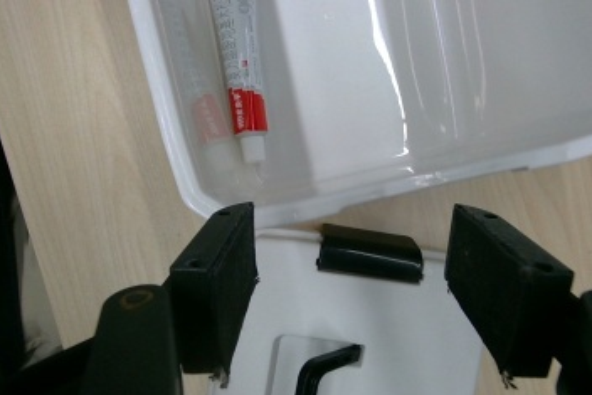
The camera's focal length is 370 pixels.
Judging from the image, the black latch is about 6.8 cm long.
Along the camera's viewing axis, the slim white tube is 22.8 cm out.
